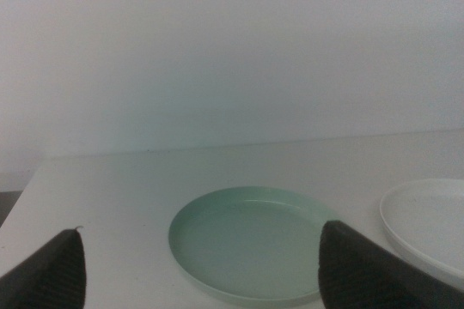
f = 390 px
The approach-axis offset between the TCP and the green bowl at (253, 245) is 25.0 centimetres.
